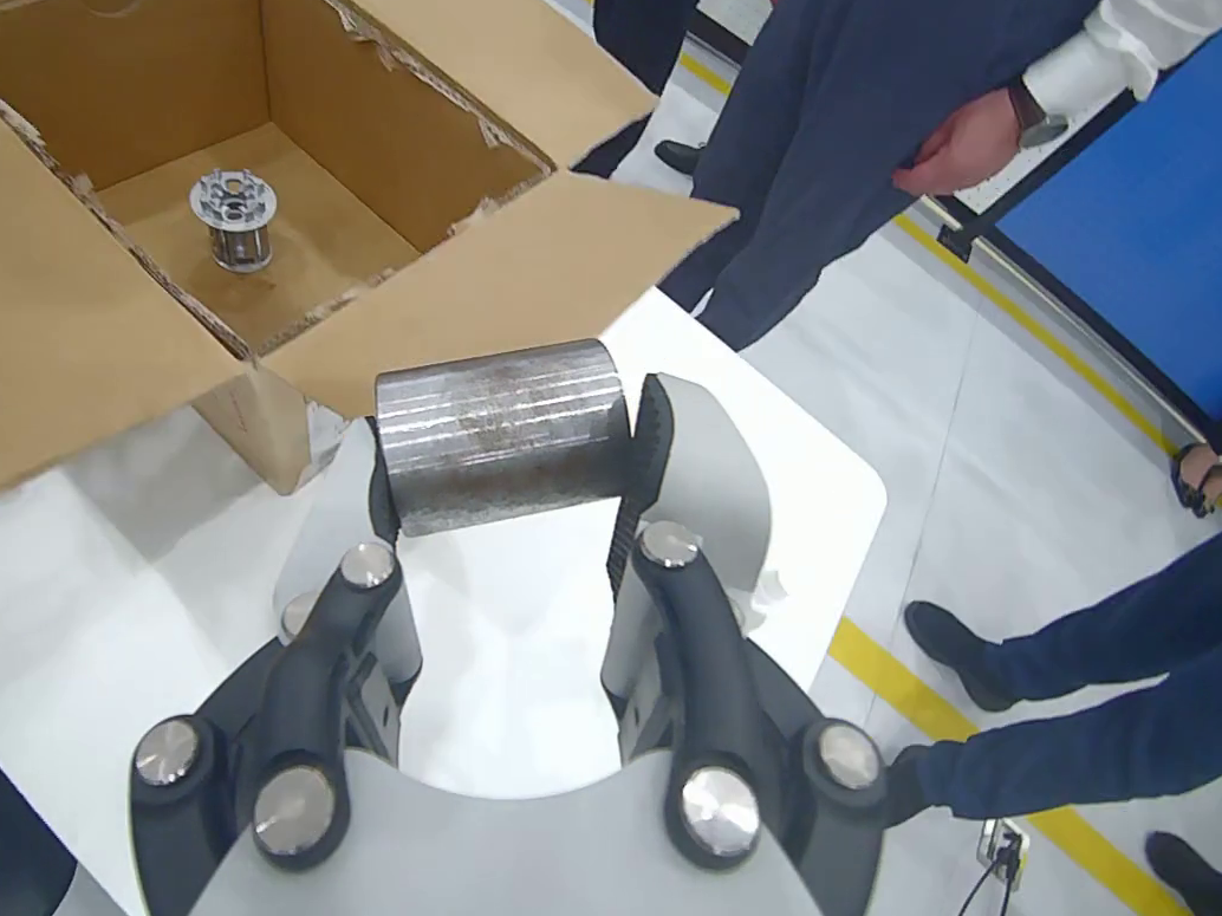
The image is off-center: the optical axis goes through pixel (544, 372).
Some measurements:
With the camera at the origin and axes x forward, y right, z down, what are the coordinates of the dull grey metal cylinder in mm?
(113, -10, 9)
